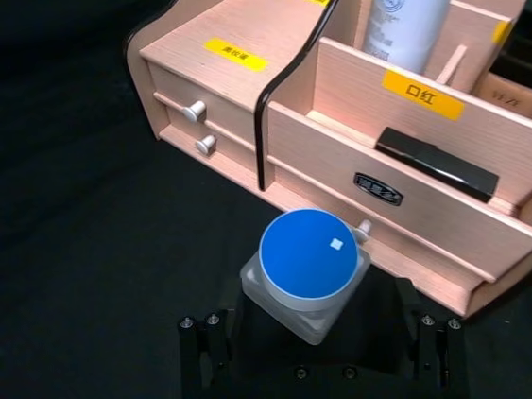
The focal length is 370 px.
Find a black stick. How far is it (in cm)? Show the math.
Position in the image: (435, 164)
Opposite edges: (380, 136), (494, 190)
Apparent span = sqrt((494 - 380)**2 + (190 - 136)**2) = 126 px
True span ~ 7.6 cm
Distance from the camera = focal length * true span / apparent span = 370 * 7.6 / 126 = 22.3 cm
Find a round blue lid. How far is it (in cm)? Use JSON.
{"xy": [306, 263], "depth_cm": 19.6}
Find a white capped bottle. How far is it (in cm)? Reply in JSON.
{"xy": [411, 1], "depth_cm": 19.9}
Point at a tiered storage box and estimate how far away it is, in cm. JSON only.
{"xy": [265, 21], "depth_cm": 28.7}
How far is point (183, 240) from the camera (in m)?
0.258
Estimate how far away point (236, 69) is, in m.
0.249
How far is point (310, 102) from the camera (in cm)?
27.4
